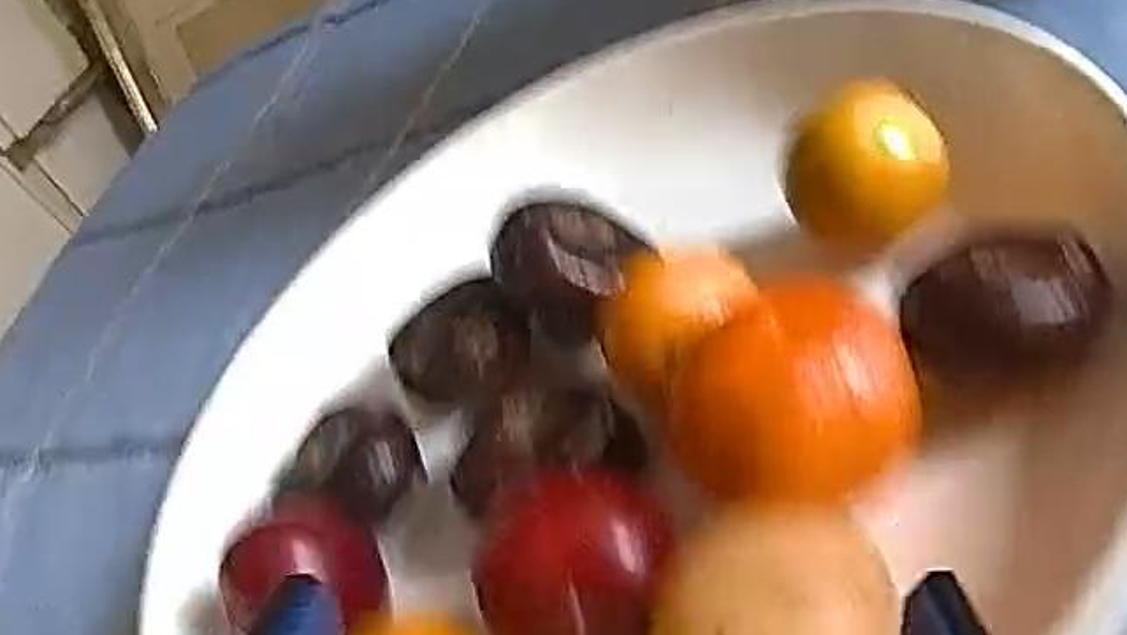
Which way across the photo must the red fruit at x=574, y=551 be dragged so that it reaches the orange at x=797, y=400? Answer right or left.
Right
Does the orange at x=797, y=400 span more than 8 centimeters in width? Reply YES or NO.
NO
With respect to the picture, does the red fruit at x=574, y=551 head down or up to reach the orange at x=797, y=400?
Up
